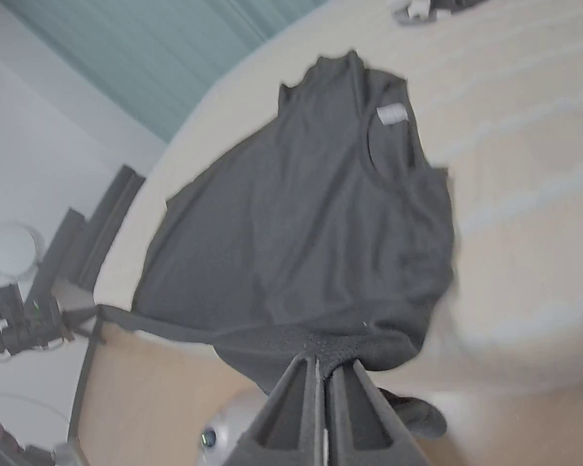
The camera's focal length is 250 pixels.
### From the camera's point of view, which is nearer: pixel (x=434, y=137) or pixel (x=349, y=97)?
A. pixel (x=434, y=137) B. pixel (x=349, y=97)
A

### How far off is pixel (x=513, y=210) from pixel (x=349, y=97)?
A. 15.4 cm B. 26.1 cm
B

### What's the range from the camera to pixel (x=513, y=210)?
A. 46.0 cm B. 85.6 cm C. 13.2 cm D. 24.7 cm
C

